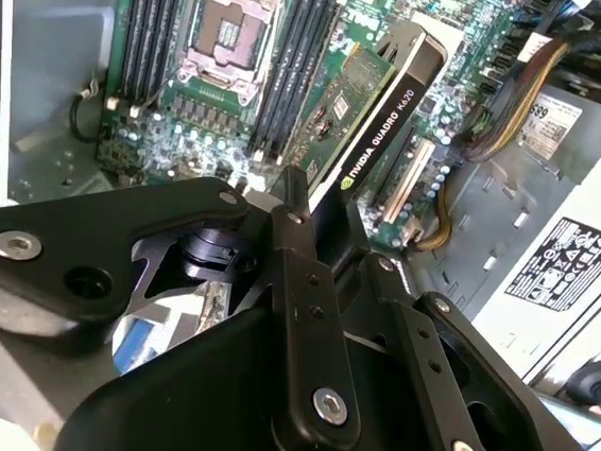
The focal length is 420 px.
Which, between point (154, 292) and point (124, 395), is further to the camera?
point (154, 292)

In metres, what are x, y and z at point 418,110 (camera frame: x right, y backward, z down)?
(0.105, -0.370, -0.102)

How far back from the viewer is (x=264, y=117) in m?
0.37

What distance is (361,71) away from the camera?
0.499 feet

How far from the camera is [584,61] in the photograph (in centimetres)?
31.7

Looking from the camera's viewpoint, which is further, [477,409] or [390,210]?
[390,210]

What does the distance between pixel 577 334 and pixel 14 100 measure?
1.300 ft

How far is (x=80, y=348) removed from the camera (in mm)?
65

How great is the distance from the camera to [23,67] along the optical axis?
0.772 feet

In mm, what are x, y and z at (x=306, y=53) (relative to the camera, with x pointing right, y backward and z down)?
(5, -348, -144)

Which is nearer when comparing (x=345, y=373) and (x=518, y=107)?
(x=345, y=373)

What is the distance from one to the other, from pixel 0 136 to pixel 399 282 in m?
0.25

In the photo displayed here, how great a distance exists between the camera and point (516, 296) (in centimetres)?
28.8

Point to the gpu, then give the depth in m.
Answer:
(385,125), 0.134 m

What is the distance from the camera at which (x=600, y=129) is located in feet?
0.82

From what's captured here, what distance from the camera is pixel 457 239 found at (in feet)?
1.18

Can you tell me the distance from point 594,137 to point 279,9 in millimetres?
242

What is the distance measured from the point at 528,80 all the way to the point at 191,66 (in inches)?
10.27
